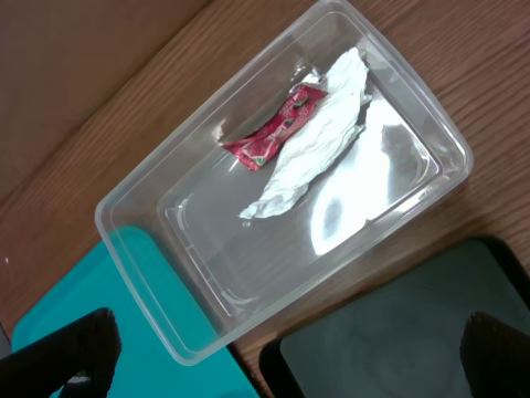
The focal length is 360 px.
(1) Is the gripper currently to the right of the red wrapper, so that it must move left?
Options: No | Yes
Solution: Yes
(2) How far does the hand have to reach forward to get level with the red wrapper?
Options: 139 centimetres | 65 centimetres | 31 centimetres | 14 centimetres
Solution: 31 centimetres
